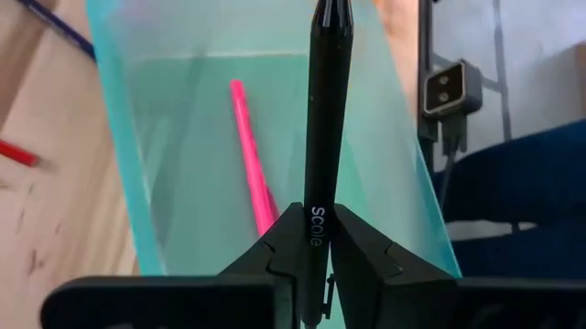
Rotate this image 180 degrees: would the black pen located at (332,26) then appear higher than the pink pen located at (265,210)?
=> no
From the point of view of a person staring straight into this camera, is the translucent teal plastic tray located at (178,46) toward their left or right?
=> right
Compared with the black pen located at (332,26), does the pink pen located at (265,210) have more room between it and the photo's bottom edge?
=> no
